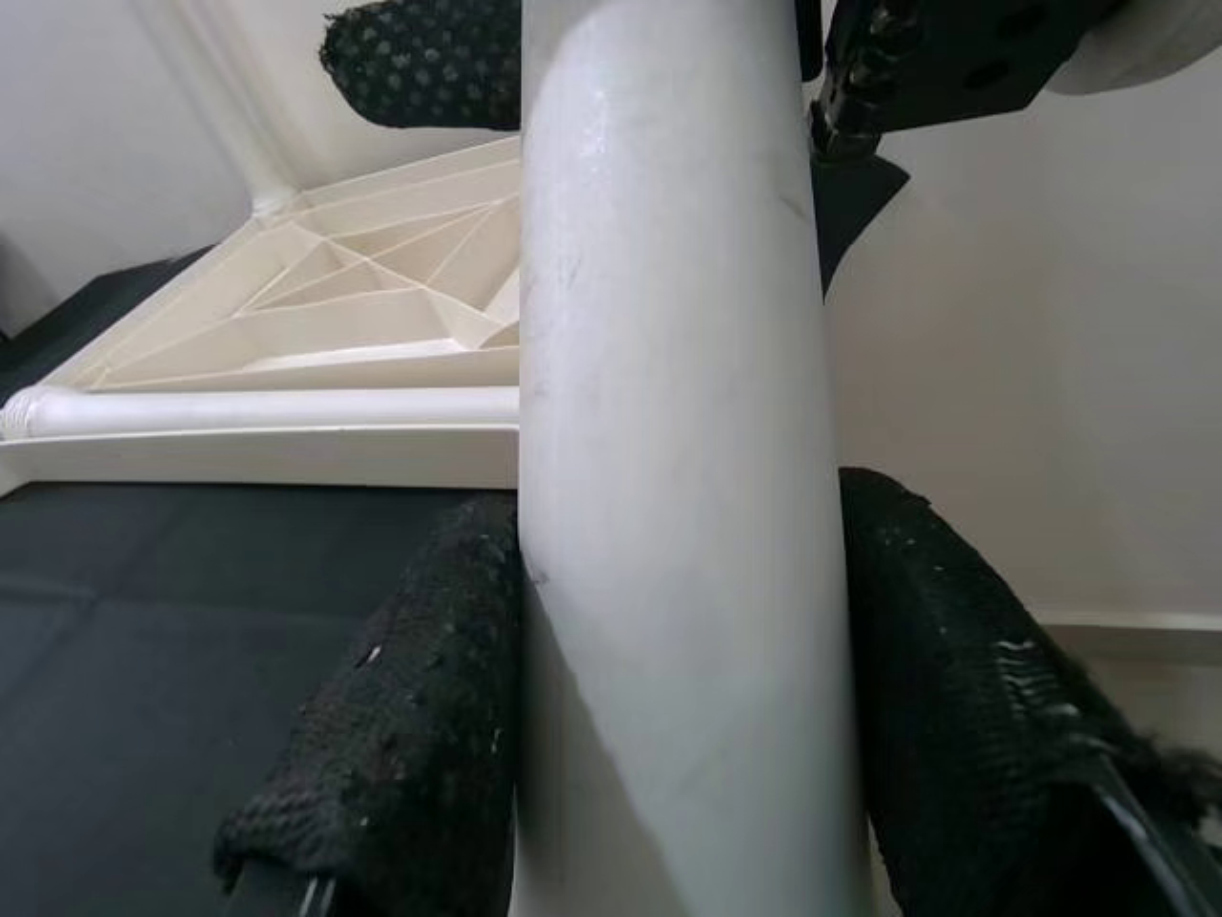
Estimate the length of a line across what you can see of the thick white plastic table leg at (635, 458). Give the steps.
Physical size ~ 3.3 cm
Endpoints: (522, 458), (833, 458)
Apparent size = 833 - 522 = 311 px
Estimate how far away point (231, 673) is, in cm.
27.9
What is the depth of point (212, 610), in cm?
31.4
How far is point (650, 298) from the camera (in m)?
0.080
